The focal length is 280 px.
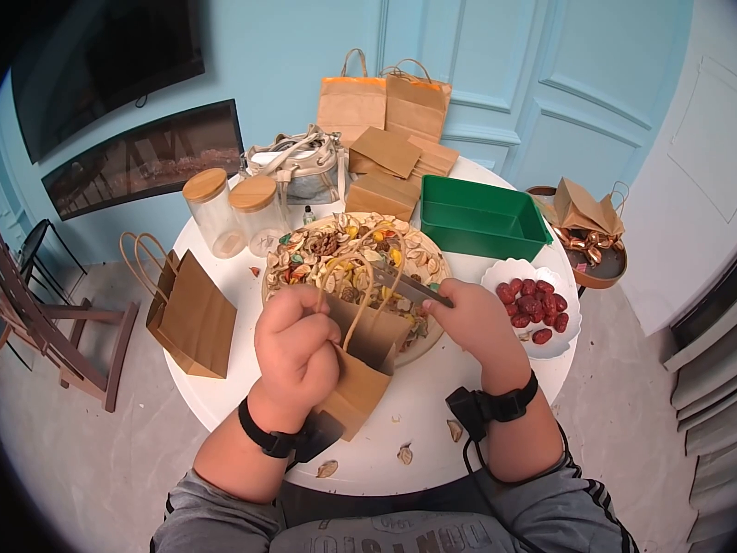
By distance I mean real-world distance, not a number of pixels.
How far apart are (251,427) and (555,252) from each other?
62.9cm

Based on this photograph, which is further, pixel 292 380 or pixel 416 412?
pixel 416 412

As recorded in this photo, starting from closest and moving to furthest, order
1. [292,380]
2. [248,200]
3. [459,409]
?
[292,380], [459,409], [248,200]

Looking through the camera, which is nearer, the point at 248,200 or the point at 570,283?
the point at 248,200

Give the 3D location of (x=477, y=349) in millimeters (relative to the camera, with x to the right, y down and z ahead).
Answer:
(117, 81, 284)

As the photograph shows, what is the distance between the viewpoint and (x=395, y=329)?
280mm

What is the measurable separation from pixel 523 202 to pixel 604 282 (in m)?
0.456

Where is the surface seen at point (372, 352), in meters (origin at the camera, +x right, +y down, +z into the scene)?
(0.003, 0.079, 0.288)

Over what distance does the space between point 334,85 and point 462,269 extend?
2.200ft

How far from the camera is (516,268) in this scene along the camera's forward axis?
447 millimetres

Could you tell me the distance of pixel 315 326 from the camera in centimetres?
20.5

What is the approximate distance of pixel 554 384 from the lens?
355mm

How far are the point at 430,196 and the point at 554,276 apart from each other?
30.6 cm

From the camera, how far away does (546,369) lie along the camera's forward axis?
1.211 feet

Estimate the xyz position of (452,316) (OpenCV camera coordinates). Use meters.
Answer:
(0.093, 0.046, 0.307)

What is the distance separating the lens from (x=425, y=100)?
0.621 m

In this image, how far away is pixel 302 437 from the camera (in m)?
0.258

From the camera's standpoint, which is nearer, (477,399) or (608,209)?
(477,399)

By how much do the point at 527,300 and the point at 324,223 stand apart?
1.208 ft

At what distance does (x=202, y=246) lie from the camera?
0.514m

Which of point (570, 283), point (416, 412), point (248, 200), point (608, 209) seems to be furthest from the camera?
point (608, 209)

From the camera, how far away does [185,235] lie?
1.755 ft

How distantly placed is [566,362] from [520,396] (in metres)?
0.199
